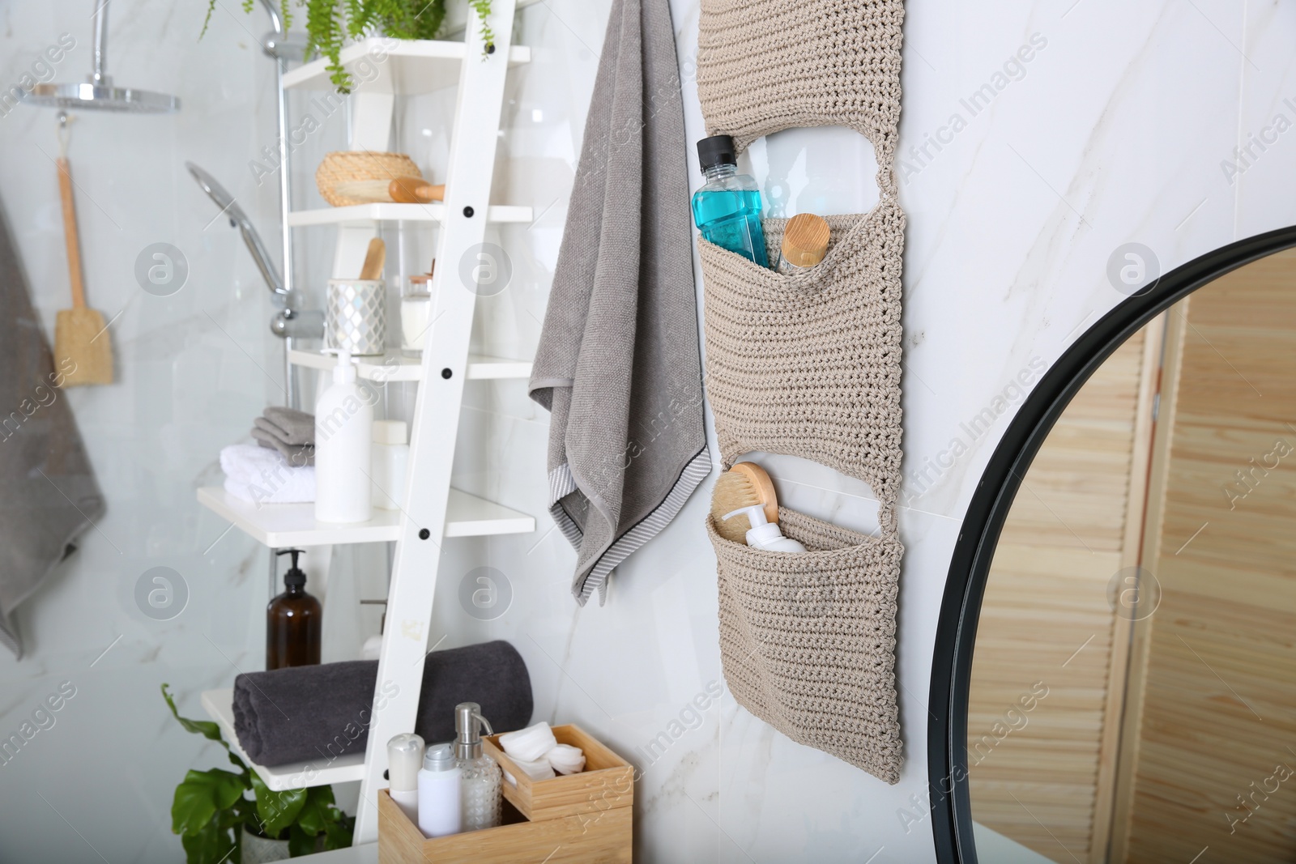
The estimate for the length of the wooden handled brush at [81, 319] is 0.34 meters.
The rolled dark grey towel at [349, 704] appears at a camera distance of 1.95 meters.
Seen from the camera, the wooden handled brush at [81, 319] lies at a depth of 2.31 meters.
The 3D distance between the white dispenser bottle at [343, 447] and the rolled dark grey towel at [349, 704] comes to 0.33 meters.
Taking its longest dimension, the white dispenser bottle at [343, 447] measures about 0.22 meters.
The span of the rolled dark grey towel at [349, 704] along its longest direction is 0.38 meters.
